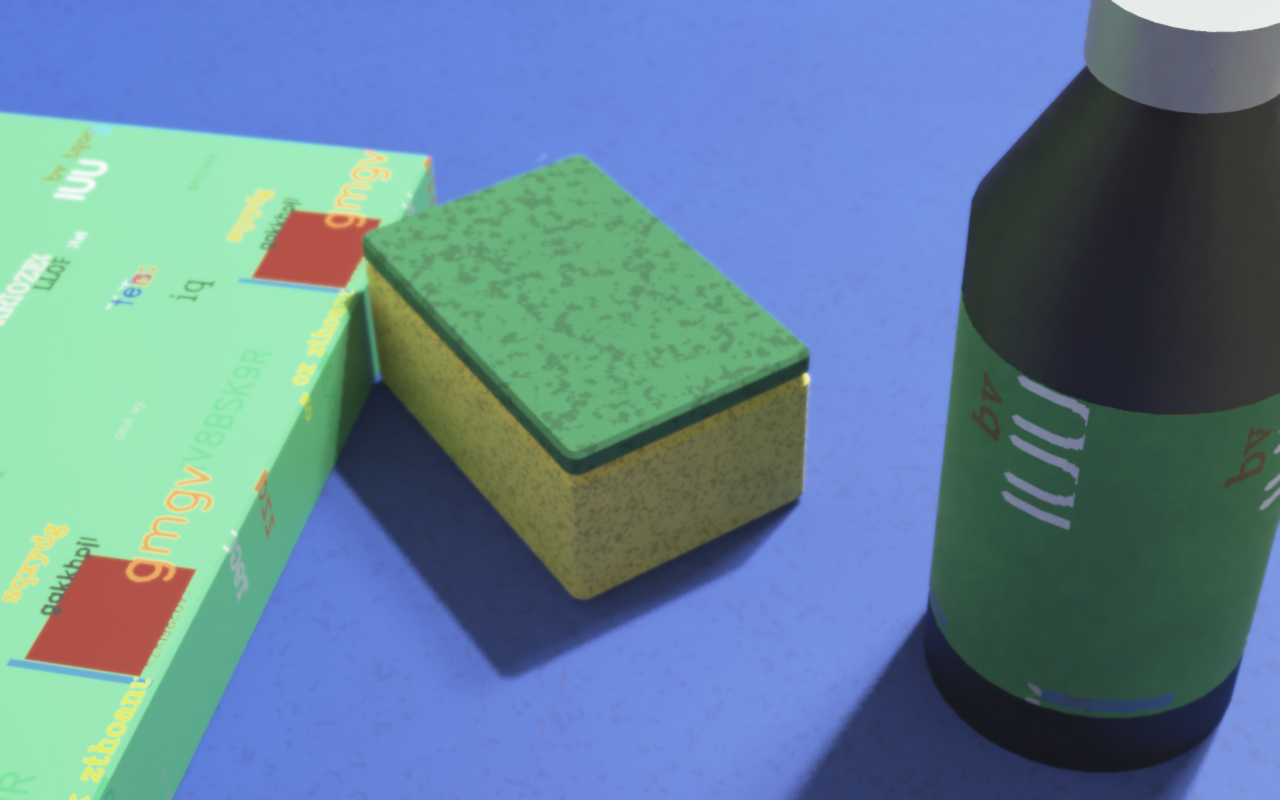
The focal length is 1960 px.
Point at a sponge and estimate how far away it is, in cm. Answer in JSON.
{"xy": [588, 371], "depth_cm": 37.4}
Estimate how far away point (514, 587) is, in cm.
38.6
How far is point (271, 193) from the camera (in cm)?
44.6
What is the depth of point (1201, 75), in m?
0.272
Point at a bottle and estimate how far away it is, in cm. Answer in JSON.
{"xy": [1117, 398], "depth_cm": 29.4}
